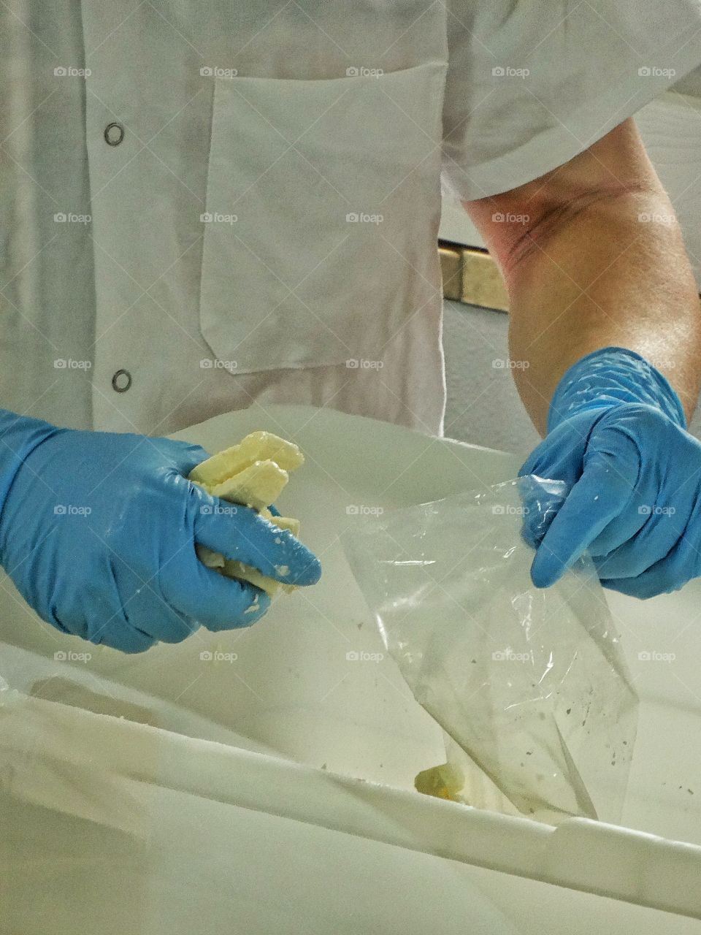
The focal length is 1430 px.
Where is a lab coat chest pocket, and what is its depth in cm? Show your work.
Pixel: (320, 216)
Edges: (267, 367), (368, 76)
Apparent span = sqrt((368 - 267)^2 + (367 - 76)^2) = 308 px
Real span ≈ 17.0 cm
Distance from the camera = focal length * real span / apparent span = 1430 * 17.0 / 308 = 78.9 cm
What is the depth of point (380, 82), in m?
0.781
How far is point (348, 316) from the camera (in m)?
0.814
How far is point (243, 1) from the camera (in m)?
0.739
